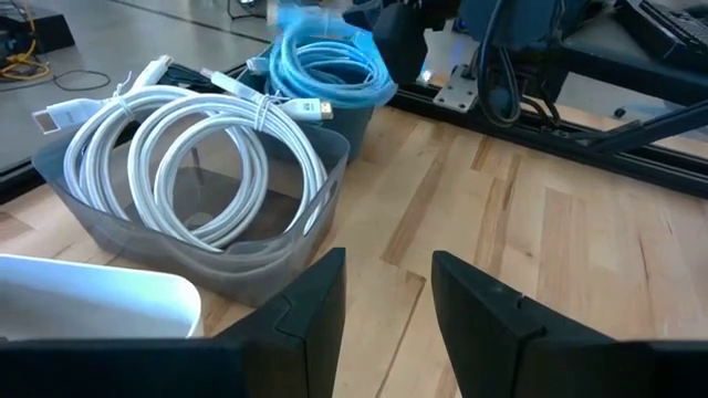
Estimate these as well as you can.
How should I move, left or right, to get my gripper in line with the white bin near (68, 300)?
left
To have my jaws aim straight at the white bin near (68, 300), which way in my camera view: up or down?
down
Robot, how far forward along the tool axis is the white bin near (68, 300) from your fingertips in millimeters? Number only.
71
